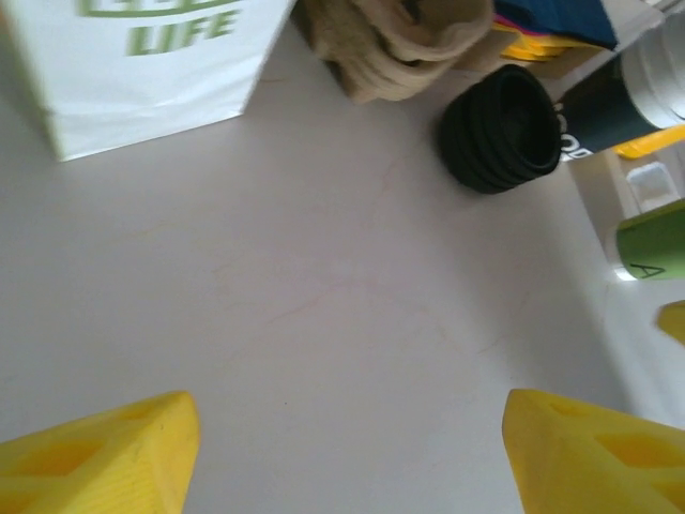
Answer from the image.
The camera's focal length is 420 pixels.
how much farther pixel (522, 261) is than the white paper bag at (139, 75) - 198 millimetres
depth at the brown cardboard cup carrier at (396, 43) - 241 millimetres
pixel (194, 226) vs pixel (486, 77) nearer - pixel (194, 226)
